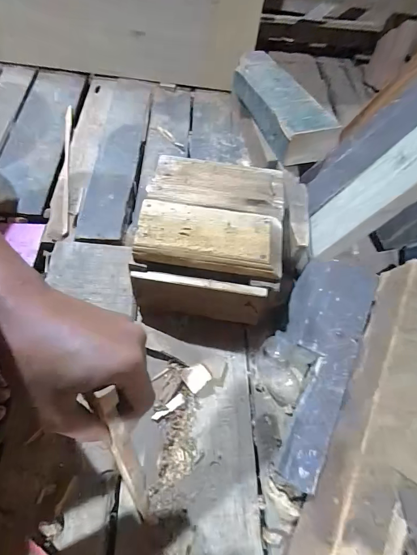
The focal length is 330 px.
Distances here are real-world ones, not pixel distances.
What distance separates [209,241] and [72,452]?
337 mm

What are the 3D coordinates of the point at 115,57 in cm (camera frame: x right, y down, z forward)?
(-25.1, -59.4, 84.6)

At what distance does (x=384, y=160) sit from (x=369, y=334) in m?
0.272

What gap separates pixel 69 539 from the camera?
1.303 ft

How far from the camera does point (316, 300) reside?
0.530 m

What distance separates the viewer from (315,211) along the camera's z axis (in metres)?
0.618

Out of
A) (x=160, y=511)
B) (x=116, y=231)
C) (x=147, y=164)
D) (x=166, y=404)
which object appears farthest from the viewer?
(x=147, y=164)

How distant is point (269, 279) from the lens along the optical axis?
19.10 inches

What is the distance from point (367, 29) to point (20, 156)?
3.523ft

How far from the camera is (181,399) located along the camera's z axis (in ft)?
1.610

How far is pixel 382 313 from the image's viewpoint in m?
0.506

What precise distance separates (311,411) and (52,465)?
34.4 centimetres

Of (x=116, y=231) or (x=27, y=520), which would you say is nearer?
(x=27, y=520)

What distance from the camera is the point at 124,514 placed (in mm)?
422

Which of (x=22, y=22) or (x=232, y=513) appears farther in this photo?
(x=22, y=22)

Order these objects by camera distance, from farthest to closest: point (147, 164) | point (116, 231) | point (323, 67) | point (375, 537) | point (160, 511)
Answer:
point (323, 67), point (147, 164), point (116, 231), point (160, 511), point (375, 537)

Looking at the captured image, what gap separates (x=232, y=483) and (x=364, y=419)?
19.1cm

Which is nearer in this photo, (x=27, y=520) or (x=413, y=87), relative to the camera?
(x=27, y=520)

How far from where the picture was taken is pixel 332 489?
39.1 cm

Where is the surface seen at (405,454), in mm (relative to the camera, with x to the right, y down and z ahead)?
(234, 209, 409)

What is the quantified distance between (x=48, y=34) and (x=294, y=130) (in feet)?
2.313

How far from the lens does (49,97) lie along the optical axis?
84.7 centimetres

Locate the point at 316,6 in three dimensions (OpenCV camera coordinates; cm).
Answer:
(30.4, -76.8, 89.9)
